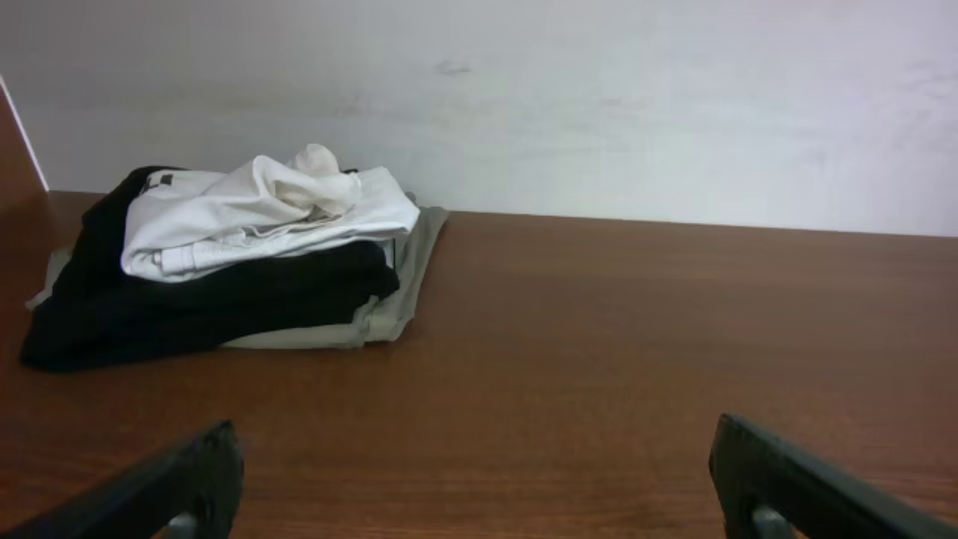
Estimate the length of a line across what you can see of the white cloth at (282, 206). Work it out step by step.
Physical size ≈ 22.0 cm
Endpoints: (127, 233), (398, 187)
Size in pixels = √((398 − 127)² + (233 − 187)²) = 275 px
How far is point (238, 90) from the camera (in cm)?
57.6
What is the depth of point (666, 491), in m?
0.282
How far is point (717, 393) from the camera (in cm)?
35.6
